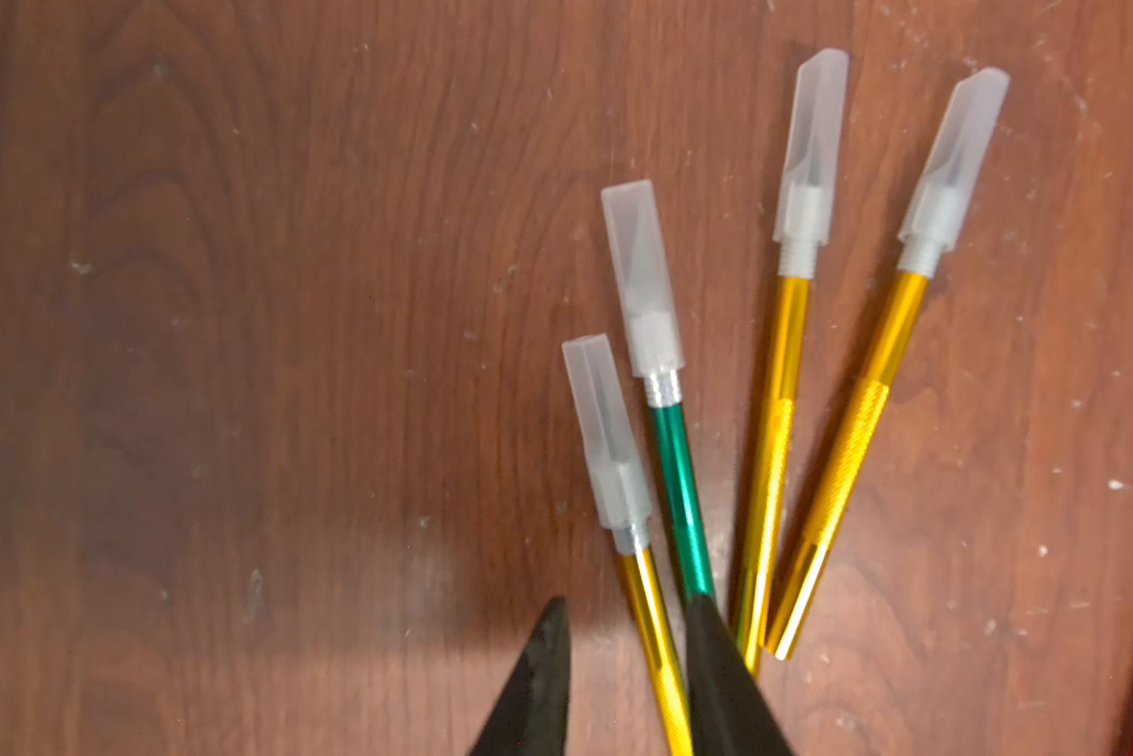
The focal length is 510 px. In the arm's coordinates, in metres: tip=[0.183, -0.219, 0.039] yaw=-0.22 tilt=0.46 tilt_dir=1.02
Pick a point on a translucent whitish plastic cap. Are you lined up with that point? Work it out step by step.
Translucent whitish plastic cap: pixel (631, 214)
Where the gripper would land: (616, 552)
Offset right in the image ≈ 0.003 m
Offset up in the image ≈ 0.073 m
Image right, in the arm's axes = (cos(yaw), sin(yaw)) = (cos(-0.22), sin(-0.22)) = (0.976, -0.218)
Image up, in the arm's axes = (-sin(yaw), cos(yaw)) = (0.218, 0.976)
Move = offset right × image right + offset up × image up = 0.003 × (0.976, -0.218) + 0.073 × (0.218, 0.976) = (0.019, 0.071) m
New position = tip + move = (0.183, -0.219) + (0.019, 0.071) = (0.202, -0.148) m
Length of the move = √(0.019² + 0.071²) = 0.073 m
Lined up (within 0.02 m)? 0.073 ≥ 0.02, so no
